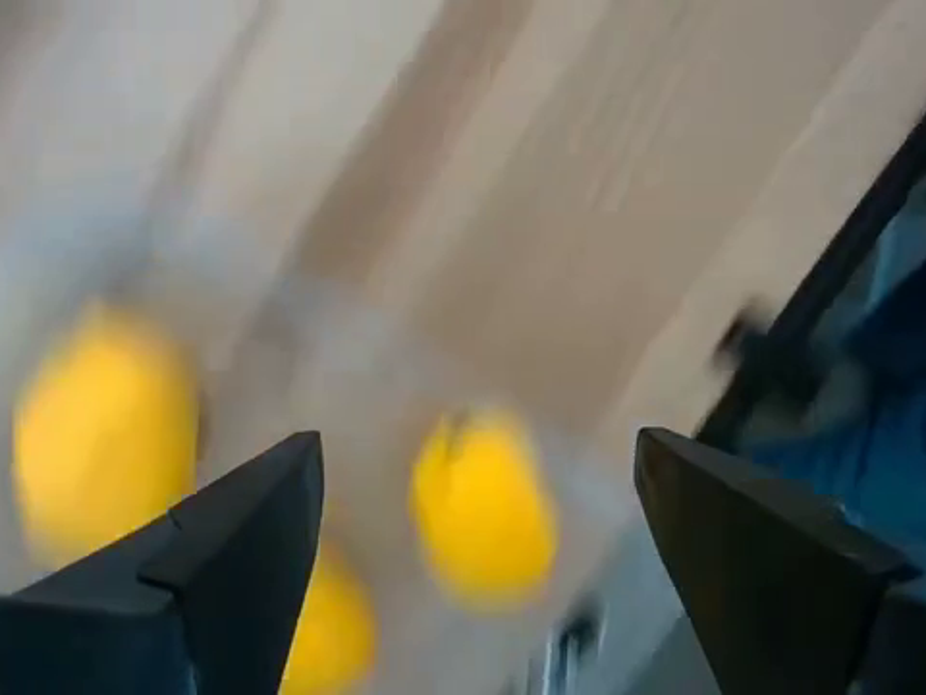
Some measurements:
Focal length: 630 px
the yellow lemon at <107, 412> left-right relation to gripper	left
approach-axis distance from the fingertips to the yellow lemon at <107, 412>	4.6 centimetres
